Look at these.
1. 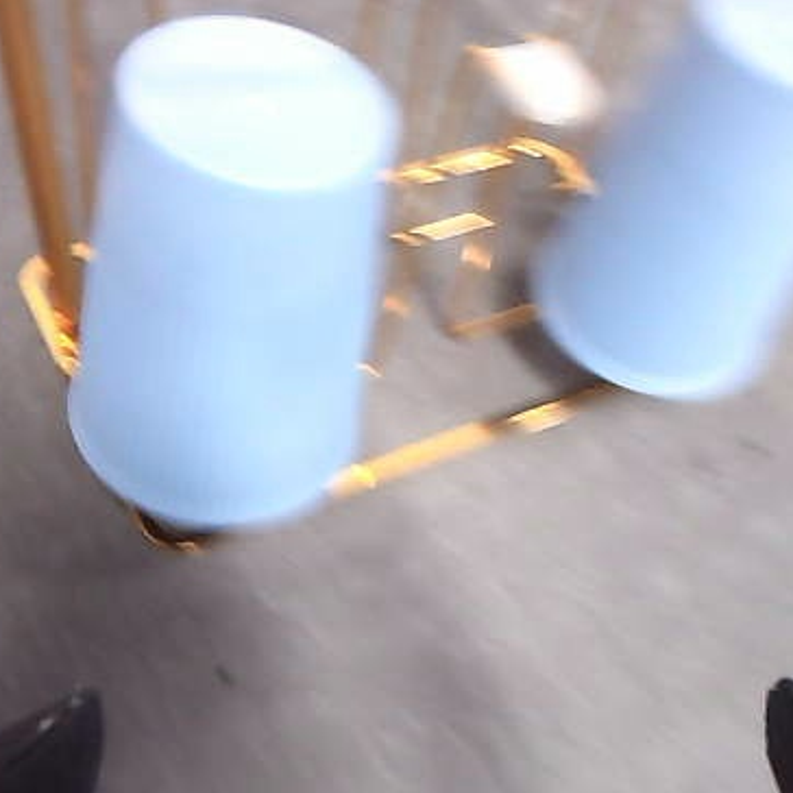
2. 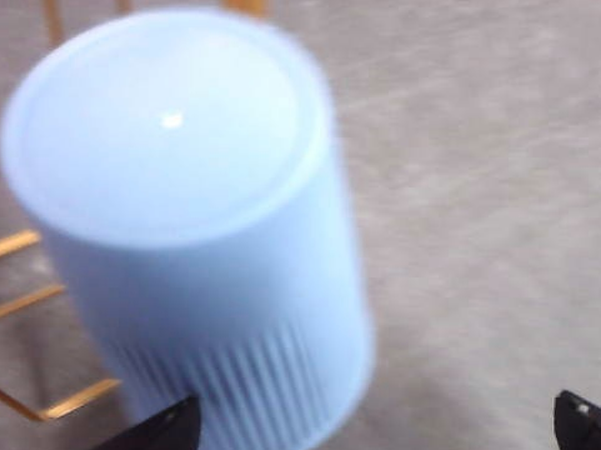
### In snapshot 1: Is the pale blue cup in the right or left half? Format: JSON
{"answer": "left"}

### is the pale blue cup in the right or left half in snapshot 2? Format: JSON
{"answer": "left"}

